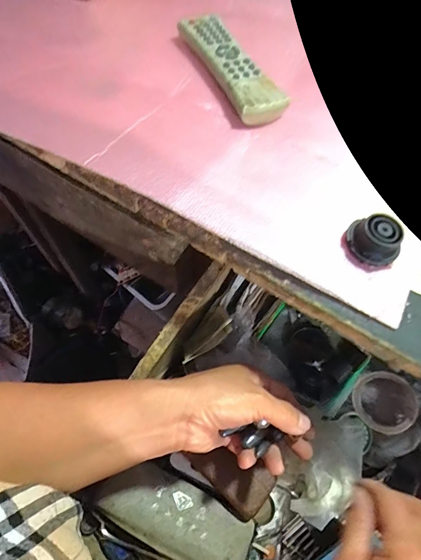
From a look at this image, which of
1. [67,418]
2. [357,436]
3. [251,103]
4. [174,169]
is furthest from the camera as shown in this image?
[357,436]

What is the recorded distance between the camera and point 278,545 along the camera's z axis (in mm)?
345

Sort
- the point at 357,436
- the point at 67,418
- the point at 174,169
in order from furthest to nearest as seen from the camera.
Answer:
1. the point at 357,436
2. the point at 174,169
3. the point at 67,418

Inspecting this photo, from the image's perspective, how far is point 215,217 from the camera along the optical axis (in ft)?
0.849

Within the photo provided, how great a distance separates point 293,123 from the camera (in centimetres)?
32.6

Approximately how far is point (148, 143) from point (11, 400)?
23.7 centimetres

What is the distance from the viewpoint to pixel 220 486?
1.060 feet

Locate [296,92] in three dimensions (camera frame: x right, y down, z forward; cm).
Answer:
(8.8, -19.3, 34.8)

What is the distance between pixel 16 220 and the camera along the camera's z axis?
3.341 feet

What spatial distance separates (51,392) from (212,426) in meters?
0.128

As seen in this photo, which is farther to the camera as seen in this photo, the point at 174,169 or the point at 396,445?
the point at 396,445

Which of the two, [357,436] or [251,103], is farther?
[357,436]

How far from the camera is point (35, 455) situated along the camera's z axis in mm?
237

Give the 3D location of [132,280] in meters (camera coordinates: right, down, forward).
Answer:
(-0.186, 0.002, 0.814)

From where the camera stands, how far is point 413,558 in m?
0.214

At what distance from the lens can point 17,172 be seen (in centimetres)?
44.3

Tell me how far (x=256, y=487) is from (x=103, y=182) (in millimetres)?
314

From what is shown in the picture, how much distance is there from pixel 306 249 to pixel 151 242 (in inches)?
7.49

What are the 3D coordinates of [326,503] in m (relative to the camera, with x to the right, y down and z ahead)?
(0.106, 0.205, 0.311)

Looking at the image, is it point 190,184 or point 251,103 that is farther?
point 251,103

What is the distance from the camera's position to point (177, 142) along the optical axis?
0.983ft

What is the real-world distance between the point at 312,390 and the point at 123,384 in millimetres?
201

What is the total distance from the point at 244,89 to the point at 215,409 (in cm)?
28.3
